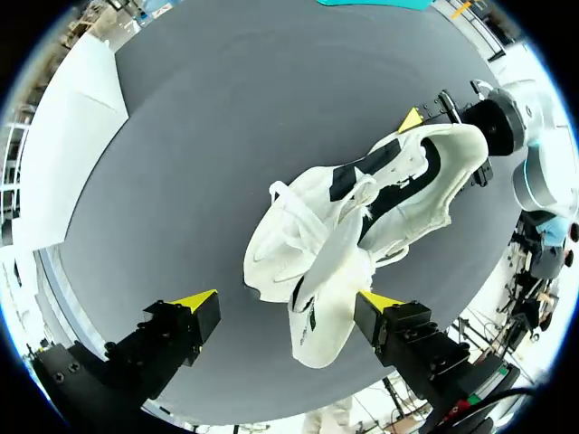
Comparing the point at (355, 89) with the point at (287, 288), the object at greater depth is the point at (355, 89).
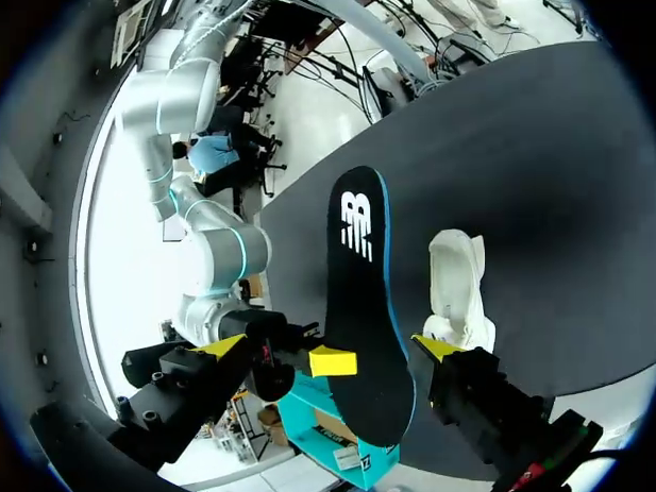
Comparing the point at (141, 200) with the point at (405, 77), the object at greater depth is the point at (141, 200).
